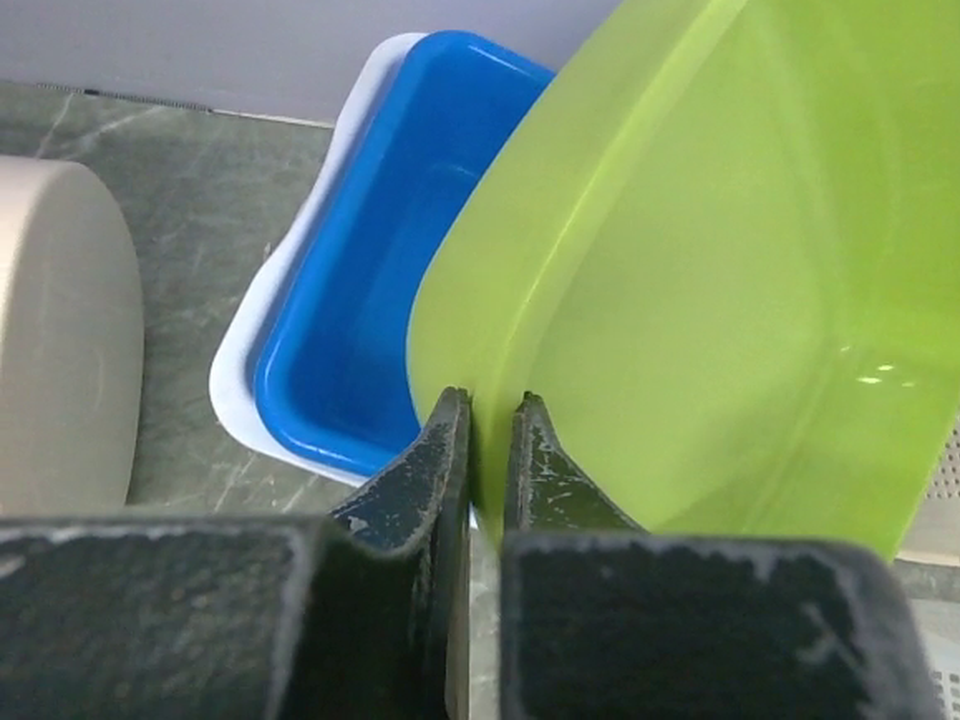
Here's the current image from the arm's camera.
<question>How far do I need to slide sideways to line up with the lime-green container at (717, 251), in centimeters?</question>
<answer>8 cm to the right, approximately.</answer>
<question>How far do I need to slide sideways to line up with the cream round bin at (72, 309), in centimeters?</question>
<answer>23 cm to the left, approximately.</answer>
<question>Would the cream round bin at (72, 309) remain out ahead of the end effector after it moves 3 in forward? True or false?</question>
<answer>True</answer>
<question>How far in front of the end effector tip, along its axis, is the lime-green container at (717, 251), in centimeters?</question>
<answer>Still 13 cm.</answer>
